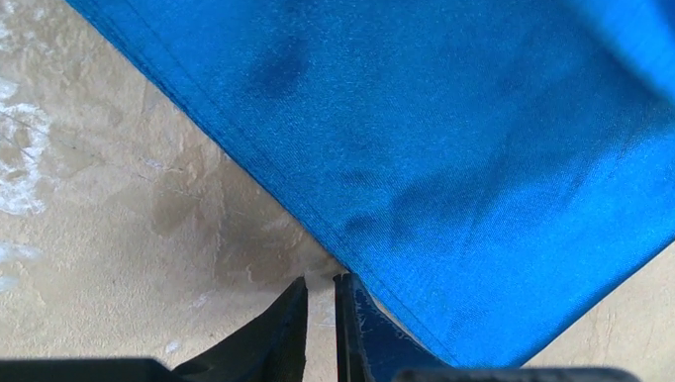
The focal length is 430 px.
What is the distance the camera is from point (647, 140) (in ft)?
0.530

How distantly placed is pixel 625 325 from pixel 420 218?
6.58 inches

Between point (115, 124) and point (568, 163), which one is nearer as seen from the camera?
point (115, 124)

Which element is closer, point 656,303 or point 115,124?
point 115,124

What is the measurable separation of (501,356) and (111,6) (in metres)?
0.199

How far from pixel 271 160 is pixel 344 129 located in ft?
0.076

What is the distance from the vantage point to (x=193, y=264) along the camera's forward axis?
0.134 meters

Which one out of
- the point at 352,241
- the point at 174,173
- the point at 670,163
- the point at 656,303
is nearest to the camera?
the point at 174,173

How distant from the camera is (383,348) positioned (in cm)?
8.4

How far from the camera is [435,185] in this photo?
14.3 centimetres

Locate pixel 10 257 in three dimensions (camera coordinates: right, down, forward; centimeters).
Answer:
(-8.9, 1.8, 11.7)

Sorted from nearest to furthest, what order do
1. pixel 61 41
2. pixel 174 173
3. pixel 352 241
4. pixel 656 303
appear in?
1. pixel 61 41
2. pixel 174 173
3. pixel 352 241
4. pixel 656 303

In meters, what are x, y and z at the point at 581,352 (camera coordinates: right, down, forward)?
(0.136, 0.090, 0.227)

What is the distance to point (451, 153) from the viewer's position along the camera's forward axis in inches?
5.49

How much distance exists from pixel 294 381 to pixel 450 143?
0.281 ft

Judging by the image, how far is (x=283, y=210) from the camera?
135mm

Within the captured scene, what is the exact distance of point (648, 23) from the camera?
13.5cm

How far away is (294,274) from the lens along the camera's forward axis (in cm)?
14.7

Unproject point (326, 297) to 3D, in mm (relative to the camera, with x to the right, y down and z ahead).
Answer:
(-4, 39, 155)

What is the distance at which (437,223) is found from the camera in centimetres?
15.1

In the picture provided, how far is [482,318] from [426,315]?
29 mm

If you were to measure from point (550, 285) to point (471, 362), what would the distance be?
49 millimetres

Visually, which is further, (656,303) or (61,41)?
(656,303)
